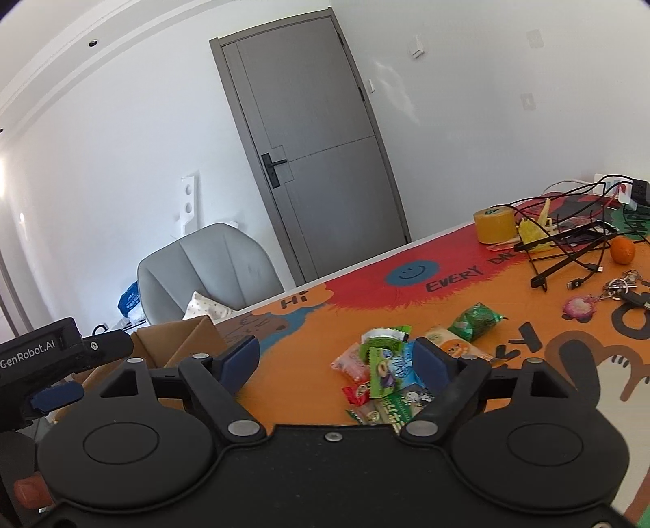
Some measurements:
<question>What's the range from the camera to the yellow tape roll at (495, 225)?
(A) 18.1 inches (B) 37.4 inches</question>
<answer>A</answer>
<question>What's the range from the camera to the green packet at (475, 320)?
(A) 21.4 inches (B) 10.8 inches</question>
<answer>B</answer>
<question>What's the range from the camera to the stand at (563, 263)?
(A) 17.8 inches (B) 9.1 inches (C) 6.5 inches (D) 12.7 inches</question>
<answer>D</answer>
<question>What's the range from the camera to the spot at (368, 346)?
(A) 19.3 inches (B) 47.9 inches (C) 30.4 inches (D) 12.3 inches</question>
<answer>D</answer>
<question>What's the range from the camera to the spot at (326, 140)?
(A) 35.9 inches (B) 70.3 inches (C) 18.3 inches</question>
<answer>B</answer>
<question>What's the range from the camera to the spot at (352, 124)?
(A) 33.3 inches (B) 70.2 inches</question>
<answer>B</answer>
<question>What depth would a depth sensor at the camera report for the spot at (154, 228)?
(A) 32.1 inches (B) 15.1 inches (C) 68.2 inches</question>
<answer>C</answer>
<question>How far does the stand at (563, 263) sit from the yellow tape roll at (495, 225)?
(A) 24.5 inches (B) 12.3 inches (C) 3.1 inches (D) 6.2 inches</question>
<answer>D</answer>
